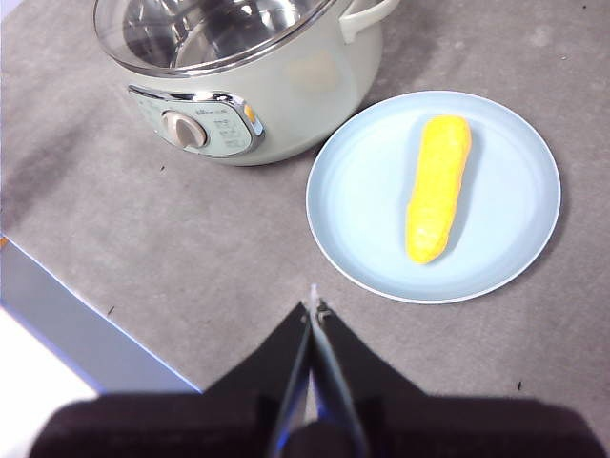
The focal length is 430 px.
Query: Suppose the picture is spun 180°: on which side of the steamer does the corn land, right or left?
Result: left
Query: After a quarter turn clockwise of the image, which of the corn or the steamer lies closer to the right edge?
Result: the steamer
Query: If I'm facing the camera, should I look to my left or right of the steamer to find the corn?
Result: left
